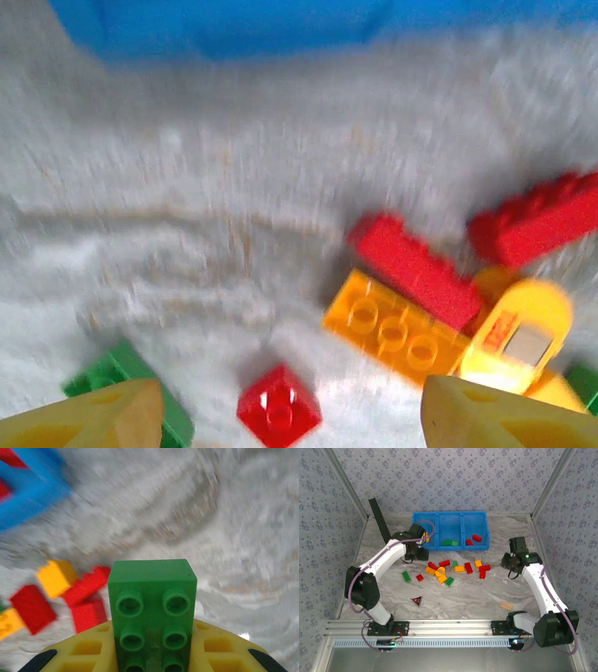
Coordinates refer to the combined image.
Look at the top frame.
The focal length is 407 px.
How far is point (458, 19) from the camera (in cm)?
15.1
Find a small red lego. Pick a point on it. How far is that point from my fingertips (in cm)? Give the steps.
Where the fingertips would meet: pixel (290, 400), depth: about 9.3 cm
Small red lego: pixel (278, 408), depth: about 20.1 cm
Ahead = object depth - fingertip depth = 20.1 - 9.3 = 10.8 cm
Right of the fingertips: about -0.4 cm
Down from the fingertips: about 4.5 cm
Distance = sqrt(ahead^2 + right^2 + down^2) = sqrt(10.8^2 + (-0.4)^2 + 4.5^2) = 11.7 cm
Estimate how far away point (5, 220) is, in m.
0.204
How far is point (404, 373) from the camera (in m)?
0.196
